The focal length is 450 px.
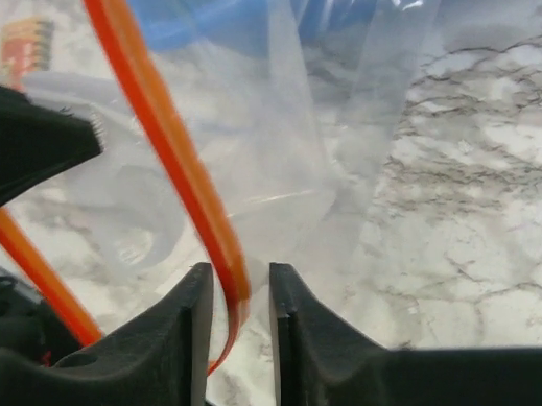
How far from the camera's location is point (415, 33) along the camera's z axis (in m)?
0.346

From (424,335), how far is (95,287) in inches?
13.06

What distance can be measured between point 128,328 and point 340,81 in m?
0.316

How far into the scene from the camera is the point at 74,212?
1.625ft

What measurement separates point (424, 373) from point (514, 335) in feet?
1.045

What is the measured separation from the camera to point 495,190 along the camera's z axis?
0.314 metres

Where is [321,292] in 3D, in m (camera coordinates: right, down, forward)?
(0.040, 0.073, 0.364)

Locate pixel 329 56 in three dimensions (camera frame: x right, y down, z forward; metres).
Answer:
(0.048, -0.120, 0.374)

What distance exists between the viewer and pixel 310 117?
14.88 inches

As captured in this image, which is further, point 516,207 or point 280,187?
point 280,187

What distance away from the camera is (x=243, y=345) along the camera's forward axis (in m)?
0.392

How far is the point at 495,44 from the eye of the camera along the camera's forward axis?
320 mm

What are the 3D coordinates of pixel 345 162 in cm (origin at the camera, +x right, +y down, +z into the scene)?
(5.9, -3.2, 36.3)

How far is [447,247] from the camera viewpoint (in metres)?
0.325

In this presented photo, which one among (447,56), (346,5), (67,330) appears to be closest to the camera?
(447,56)

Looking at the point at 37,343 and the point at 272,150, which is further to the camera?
the point at 37,343

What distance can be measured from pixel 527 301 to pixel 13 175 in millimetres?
308

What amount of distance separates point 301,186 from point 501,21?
0.611 ft

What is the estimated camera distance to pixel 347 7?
37.0 centimetres

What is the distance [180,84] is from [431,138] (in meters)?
0.242

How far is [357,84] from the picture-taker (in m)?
0.363

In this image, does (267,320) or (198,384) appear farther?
(267,320)

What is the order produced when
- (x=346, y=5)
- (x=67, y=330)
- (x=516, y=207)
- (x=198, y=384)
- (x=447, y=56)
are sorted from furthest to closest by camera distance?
(x=67, y=330) → (x=346, y=5) → (x=447, y=56) → (x=516, y=207) → (x=198, y=384)
